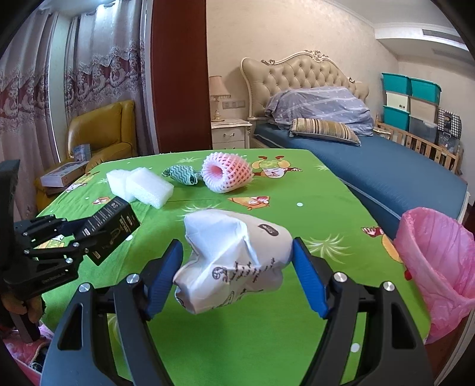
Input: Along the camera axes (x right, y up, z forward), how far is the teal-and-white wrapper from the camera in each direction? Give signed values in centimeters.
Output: -11.6, 4.3, 36.7
